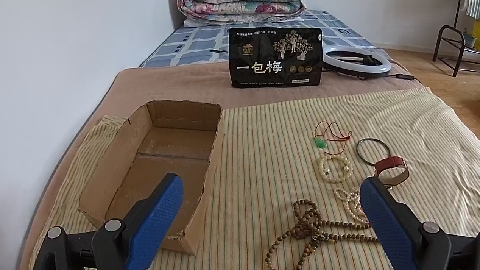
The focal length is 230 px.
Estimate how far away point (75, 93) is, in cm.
43.1
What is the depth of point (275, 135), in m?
0.44
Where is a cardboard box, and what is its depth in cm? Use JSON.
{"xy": [166, 136], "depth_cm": 41.7}
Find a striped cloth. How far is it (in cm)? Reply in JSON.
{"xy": [265, 165], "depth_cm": 37.5}
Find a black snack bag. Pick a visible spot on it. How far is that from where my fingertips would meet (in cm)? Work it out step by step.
Where the fingertips would meet: pixel (269, 174), depth ≈ 13.1 cm
Black snack bag: pixel (271, 58), depth ≈ 56.9 cm
Ahead = object depth - fingertip depth = 56.9 - 13.1 = 43.8 cm
Right of the fingertips ≈ 0.5 cm
Down from the fingertips ≈ -17.1 cm
Total distance = √(ahead² + right² + down²) = √(43.8² + 0.5² + (-17.1)²) = 47.0 cm
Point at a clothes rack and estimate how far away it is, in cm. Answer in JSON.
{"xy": [443, 28], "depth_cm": 152.9}
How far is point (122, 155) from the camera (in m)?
0.34
